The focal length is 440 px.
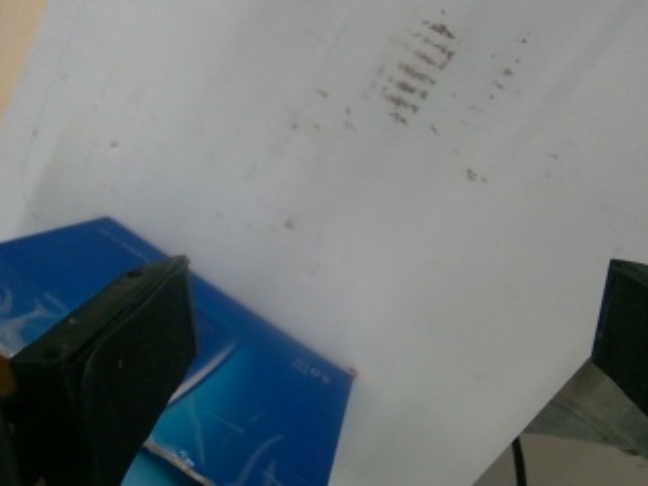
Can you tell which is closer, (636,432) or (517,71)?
(517,71)

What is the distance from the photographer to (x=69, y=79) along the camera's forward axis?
14.09 inches

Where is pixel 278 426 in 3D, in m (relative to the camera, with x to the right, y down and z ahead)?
(-0.028, 0.113, 0.272)

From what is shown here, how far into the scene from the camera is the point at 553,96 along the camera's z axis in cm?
30.0

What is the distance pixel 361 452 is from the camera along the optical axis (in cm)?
38.6

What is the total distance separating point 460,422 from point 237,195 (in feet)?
0.867

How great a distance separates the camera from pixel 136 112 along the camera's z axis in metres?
0.354

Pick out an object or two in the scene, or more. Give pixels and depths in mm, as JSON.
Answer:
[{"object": "blue box", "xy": [254, 403], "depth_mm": 277}]

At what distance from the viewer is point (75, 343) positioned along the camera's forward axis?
0.064 m

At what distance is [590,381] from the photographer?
451 millimetres

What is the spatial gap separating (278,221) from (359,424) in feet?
0.620

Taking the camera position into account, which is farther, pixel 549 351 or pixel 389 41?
pixel 549 351

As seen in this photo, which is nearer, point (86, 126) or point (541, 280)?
point (541, 280)

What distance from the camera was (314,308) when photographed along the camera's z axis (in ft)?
1.192

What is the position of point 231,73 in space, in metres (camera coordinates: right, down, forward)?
(-0.069, -0.127, 0.335)

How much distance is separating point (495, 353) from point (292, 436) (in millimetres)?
177

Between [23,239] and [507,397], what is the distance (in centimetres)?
37.2

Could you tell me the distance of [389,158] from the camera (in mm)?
328
